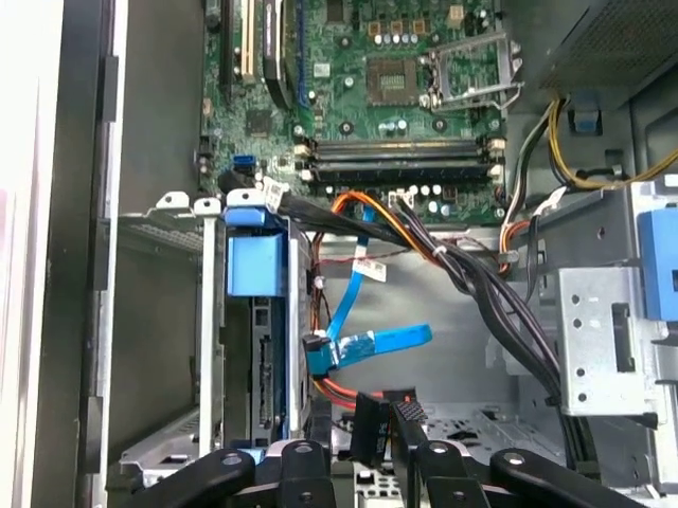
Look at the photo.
Q: which is deeper pixel (523, 413) or pixel (268, 271)
A: Pixel (523, 413) sits farther back.
Q: Can you tell me which is farther away, pixel (28, 296) or pixel (642, 228)?
A: Pixel (28, 296) is further.
Q: Find the depth of pixel (423, 331). (in millimeters) Roughly is fine.
A: About 207 millimetres from the camera.
Q: quick check: pixel (614, 207) or pixel (338, 261) closer to cam?
A: That would be pixel (614, 207).
Q: Calculate the distance from pixel (338, 261) to pixel (268, 271). (in millimeters) Roughly is fine.
A: Roughly 151 millimetres.
